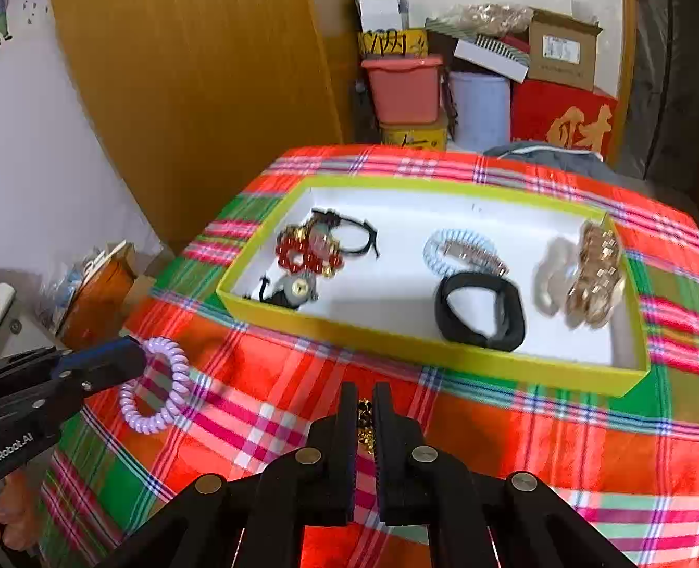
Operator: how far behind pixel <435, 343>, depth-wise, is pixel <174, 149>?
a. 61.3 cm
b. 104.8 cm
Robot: a
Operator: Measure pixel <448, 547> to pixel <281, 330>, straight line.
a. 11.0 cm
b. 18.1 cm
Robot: b
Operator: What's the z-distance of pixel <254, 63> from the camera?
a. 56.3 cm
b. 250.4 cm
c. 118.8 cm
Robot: a
